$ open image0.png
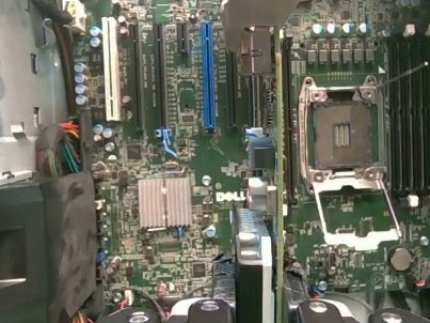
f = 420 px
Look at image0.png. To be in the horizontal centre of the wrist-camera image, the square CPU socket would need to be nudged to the left.
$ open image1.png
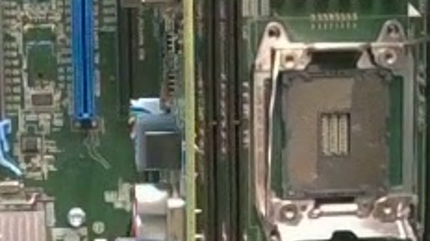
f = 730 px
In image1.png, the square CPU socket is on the right.
